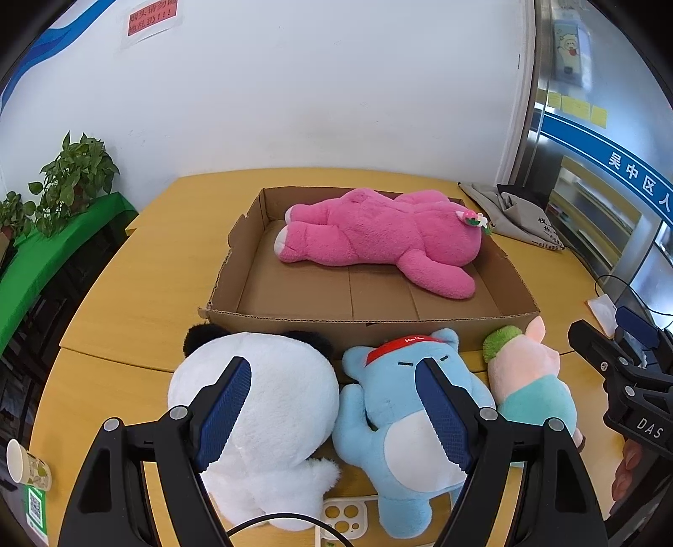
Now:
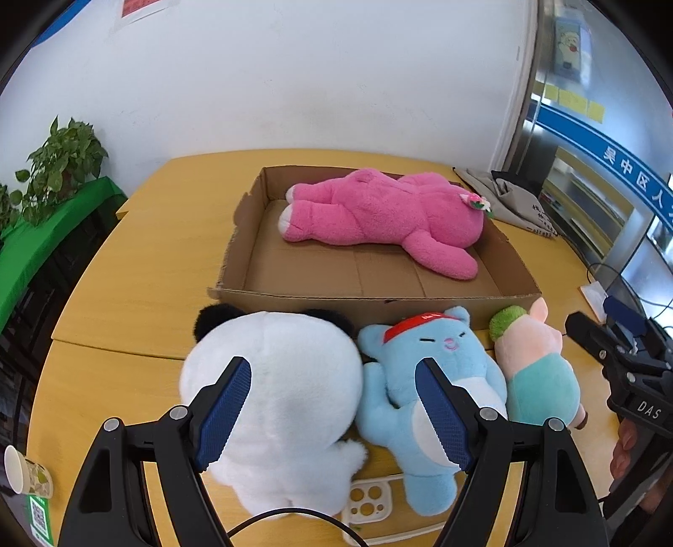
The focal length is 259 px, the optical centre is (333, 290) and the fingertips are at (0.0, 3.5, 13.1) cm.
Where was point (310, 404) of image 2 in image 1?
[279, 422]
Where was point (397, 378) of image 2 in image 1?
[374, 401]
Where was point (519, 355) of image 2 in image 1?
[511, 378]
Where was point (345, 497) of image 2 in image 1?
[317, 514]
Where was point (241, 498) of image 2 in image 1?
[219, 505]
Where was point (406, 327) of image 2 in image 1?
[388, 349]
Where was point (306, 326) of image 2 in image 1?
[283, 347]
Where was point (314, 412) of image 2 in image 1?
[282, 430]
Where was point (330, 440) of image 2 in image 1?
[297, 458]
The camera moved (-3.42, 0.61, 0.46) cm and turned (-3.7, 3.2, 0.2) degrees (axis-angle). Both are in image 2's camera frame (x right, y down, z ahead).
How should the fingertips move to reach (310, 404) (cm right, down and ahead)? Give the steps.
In image 1: (279, 422)
Lens distortion: too large to triangulate
Depth ≈ 16.5 cm
Right of the camera ≈ -1.6 cm
Down from the camera ≈ 7.8 cm
Offset = (right, down, depth) − fingertips = (-1.6, 7.8, 16.5) − (0.0, 3.5, 13.1) = (-1.6, 4.3, 3.4) cm
If I closed now, would that point be between the fingertips? no
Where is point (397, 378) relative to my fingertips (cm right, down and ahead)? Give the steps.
In image 1: (374, 401)
Lens distortion: small
Corrected for the turn = (374, 401) rotated by (3.7, -3.2, -0.2) degrees = (359, 381)
Disparity in x = 359 − 397 = -38 px
Pixels from centre = 359 − 333 = 26 px
Depth = (focal length × move right − pixels from centre × move ahead) / disparity = (259 × (-3.42) − 26 × 0.46) / (-38) = (-885.78 − 11.96) / (-38) = -897.74 / (-38) = 23.6 cm
Right of the camera ≈ 6.2 cm
Down from the camera ≈ 8.5 cm
Offset = (right, down, depth) − fingertips = (6.2, 8.5, 23.6) − (0.0, 3.5, 13.1) = (6.2, 5.0, 10.5) cm
If I closed now, would that point be between the fingertips? no
